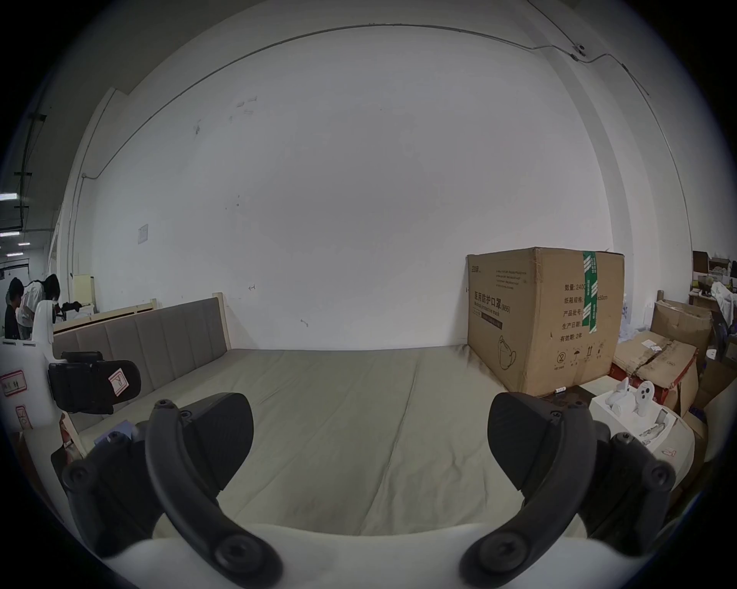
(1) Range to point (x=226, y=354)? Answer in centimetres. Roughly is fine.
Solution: Approximately 116 cm
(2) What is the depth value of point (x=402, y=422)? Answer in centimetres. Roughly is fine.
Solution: Approximately 56 cm
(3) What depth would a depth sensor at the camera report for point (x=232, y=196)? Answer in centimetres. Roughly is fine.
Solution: Approximately 117 cm
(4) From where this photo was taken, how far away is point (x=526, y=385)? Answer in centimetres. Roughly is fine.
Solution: Approximately 55 cm
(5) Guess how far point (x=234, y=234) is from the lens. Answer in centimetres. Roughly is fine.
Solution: Approximately 120 cm
